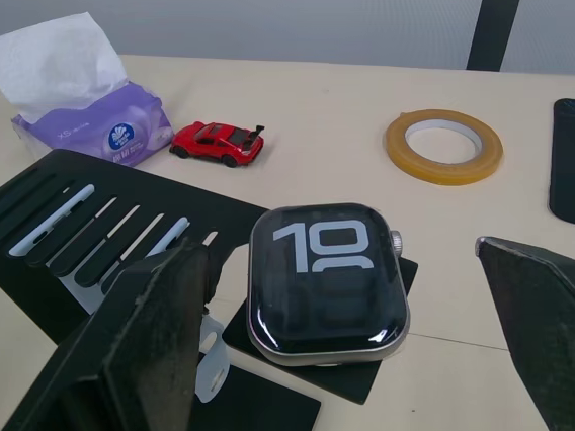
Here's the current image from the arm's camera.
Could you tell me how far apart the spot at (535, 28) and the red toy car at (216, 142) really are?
approx 21.0 in
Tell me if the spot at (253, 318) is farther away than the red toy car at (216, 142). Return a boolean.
False
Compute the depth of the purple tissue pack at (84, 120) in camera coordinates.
The depth is 14.2 in.
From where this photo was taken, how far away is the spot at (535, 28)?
The depth is 23.0 in.
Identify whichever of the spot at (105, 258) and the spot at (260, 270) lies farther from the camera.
The spot at (105, 258) is more distant.
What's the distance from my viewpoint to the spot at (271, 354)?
Looks like 3.7 in.
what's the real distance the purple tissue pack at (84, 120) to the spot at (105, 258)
Approximately 10.9 in.
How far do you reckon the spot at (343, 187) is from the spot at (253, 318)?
Looks like 11.3 in.
